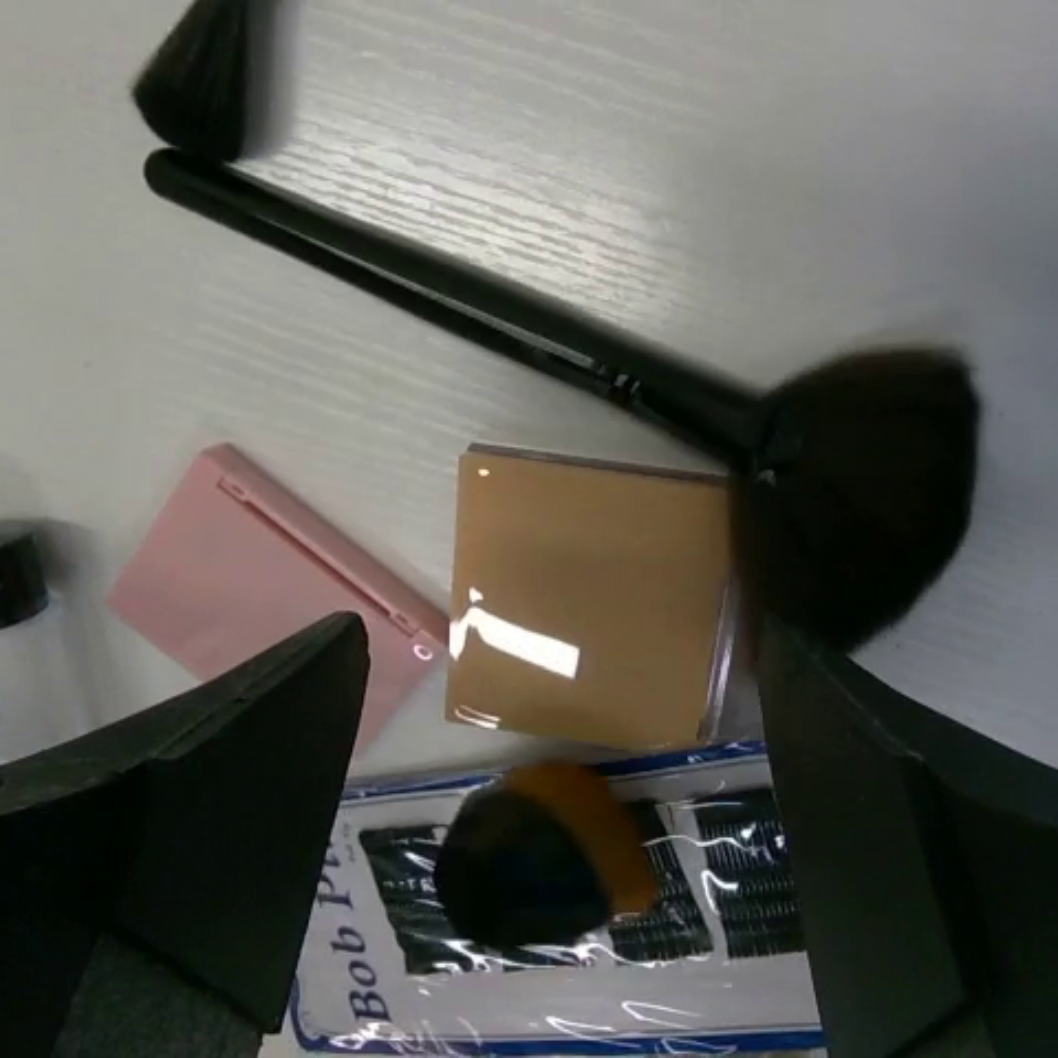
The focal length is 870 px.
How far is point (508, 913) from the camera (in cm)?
19.5
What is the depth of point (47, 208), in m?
0.19
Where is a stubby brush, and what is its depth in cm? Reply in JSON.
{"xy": [530, 860], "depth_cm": 19.4}
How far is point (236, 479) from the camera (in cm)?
20.4
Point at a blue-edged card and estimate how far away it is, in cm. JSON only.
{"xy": [552, 970], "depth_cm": 22.2}
